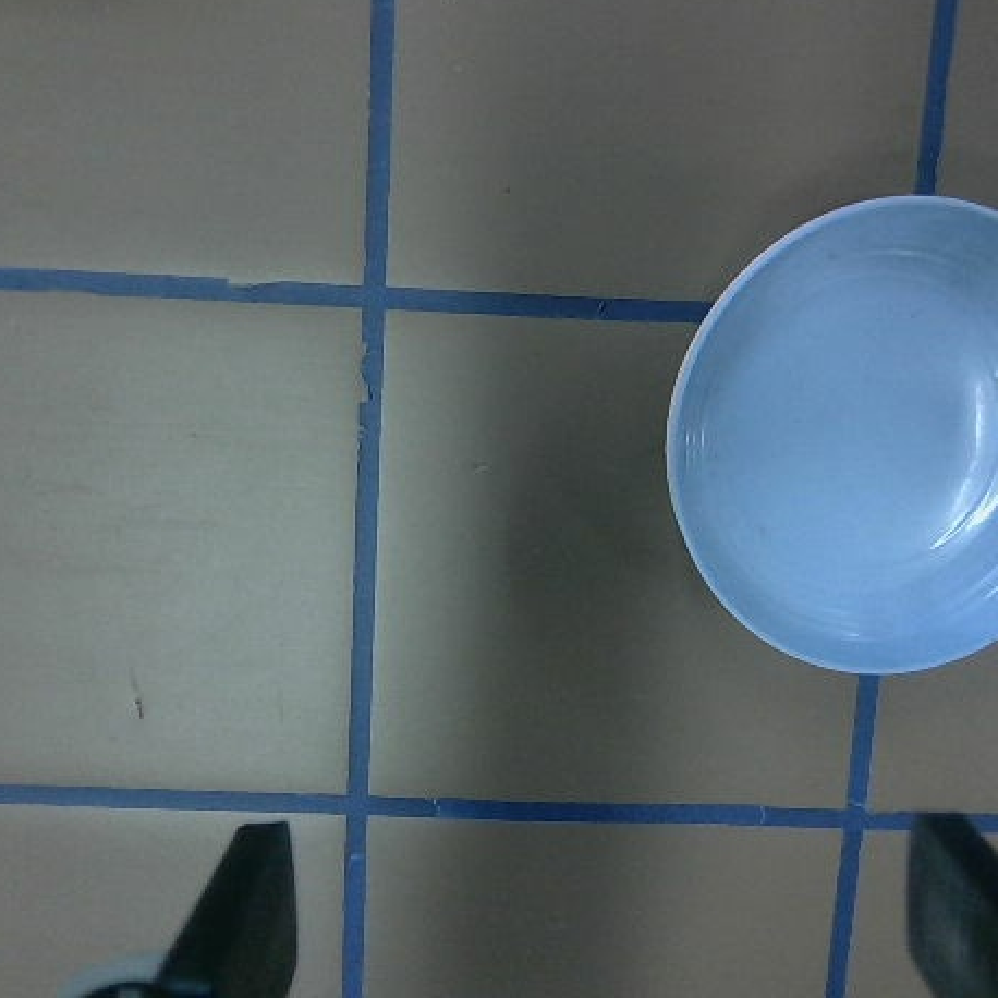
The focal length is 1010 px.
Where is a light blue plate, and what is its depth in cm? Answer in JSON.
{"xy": [894, 436], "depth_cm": 46.0}
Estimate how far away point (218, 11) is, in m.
0.43
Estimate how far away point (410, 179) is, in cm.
44.3
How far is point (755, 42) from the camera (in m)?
0.44
